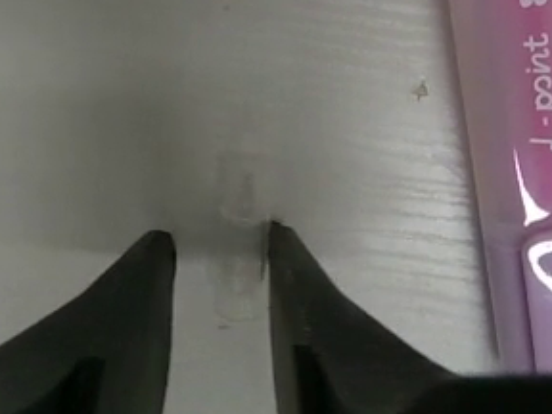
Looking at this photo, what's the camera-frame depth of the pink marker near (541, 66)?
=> 0.120m
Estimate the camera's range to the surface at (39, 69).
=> 0.135m
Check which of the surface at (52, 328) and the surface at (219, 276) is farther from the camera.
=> The surface at (219, 276)
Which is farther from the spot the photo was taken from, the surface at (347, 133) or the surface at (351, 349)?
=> The surface at (347, 133)
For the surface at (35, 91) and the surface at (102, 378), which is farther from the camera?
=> The surface at (35, 91)
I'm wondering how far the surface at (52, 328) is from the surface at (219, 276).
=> 0.064m
